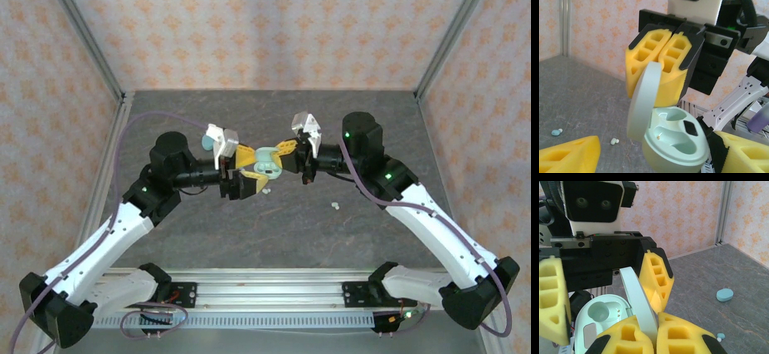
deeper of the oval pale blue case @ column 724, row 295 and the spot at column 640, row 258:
the oval pale blue case @ column 724, row 295
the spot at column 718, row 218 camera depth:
79.3 cm
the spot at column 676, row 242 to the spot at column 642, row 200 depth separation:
18.2 cm
